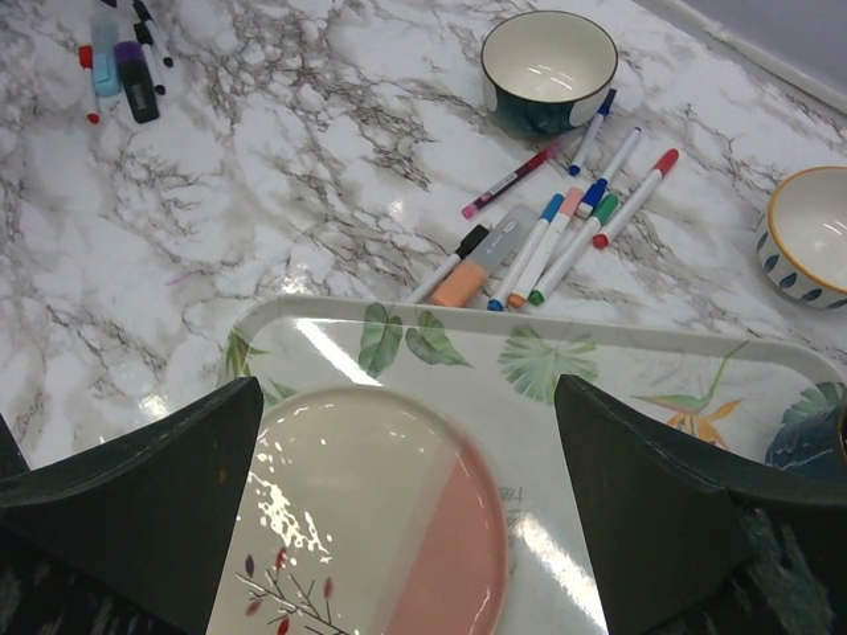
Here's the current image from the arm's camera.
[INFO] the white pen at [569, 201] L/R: Right.
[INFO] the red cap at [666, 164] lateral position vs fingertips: Right: 8.6 in.
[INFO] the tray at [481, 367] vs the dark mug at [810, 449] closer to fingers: The tray.
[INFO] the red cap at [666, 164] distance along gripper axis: 12.3 in.
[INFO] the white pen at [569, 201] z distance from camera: 17.0 in.
